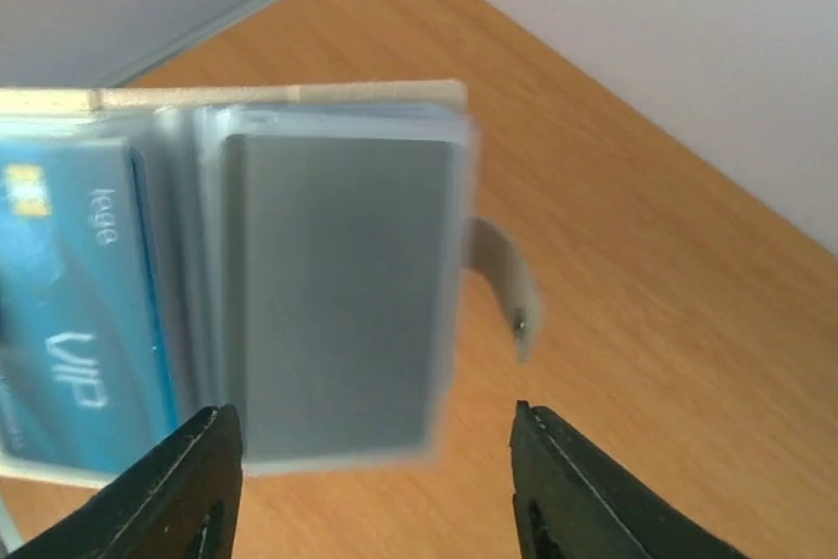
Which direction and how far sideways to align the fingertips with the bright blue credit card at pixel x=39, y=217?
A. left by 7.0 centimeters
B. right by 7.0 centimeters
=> A
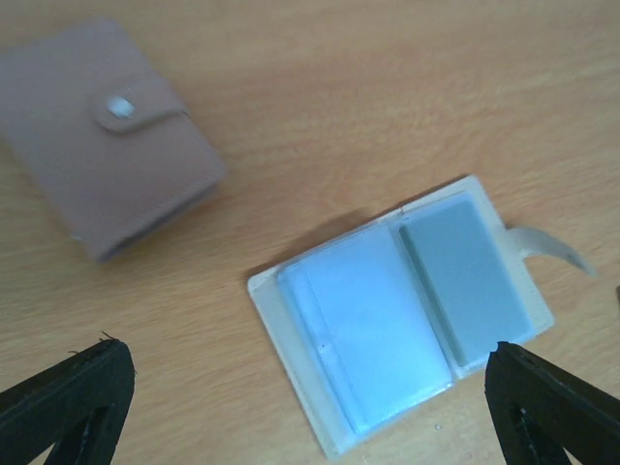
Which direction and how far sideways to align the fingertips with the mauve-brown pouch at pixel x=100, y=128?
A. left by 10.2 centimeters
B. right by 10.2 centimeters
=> A
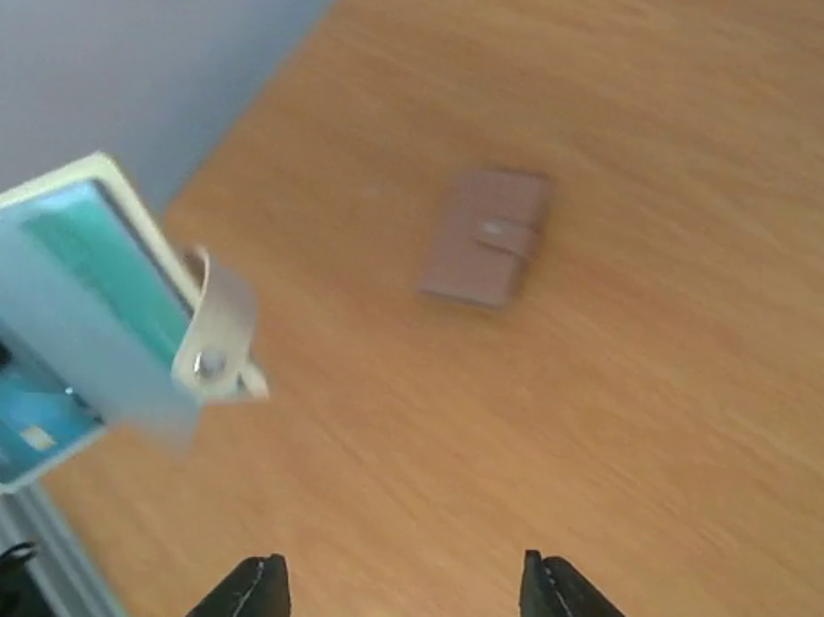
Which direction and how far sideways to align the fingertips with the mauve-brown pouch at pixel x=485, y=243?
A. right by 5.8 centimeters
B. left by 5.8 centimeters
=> A
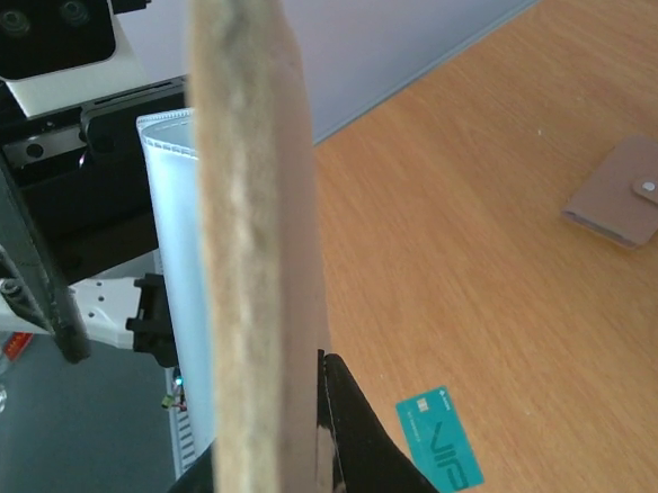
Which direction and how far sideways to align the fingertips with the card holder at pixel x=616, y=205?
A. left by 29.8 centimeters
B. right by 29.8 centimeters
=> B
